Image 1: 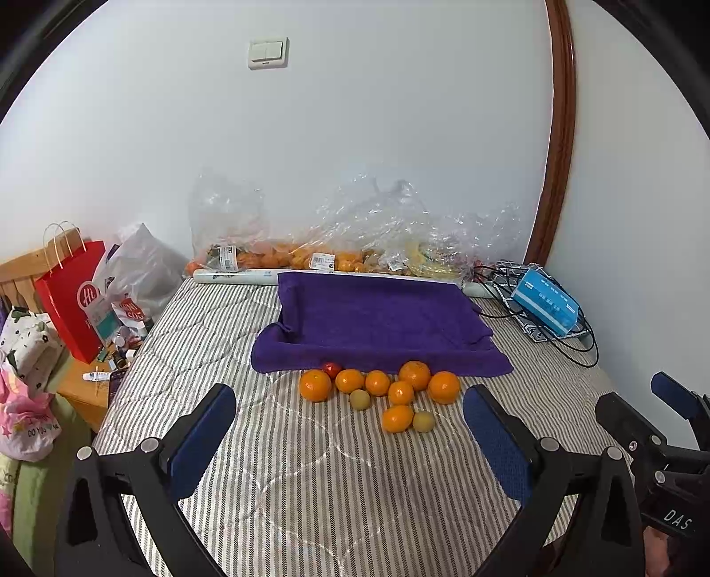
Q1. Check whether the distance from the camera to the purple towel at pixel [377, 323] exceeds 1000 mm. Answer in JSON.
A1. {"value": false}

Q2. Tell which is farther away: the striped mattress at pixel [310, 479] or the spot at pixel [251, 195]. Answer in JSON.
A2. {"value": "spot at pixel [251, 195]"}

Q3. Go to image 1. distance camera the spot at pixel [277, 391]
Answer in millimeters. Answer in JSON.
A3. {"value_mm": 337}

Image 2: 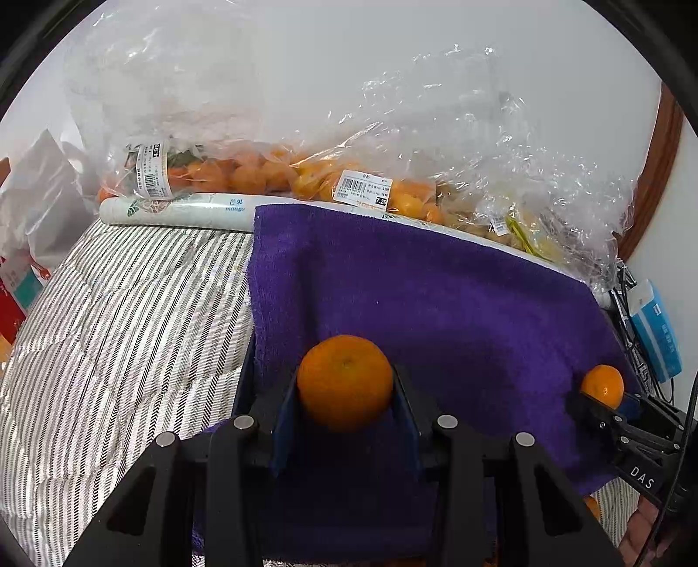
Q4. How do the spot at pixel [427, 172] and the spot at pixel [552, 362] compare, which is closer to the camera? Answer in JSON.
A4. {"value": "spot at pixel [552, 362]"}

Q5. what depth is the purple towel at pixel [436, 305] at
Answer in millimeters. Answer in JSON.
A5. {"value_mm": 194}

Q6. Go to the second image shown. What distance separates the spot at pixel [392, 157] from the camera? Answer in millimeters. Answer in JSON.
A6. {"value_mm": 257}

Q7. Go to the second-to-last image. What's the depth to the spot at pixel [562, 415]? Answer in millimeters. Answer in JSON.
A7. {"value_mm": 307}

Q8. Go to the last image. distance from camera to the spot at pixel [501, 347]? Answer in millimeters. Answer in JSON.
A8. {"value_mm": 178}

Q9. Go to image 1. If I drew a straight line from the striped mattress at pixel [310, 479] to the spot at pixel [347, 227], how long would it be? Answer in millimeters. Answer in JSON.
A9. {"value_mm": 508}

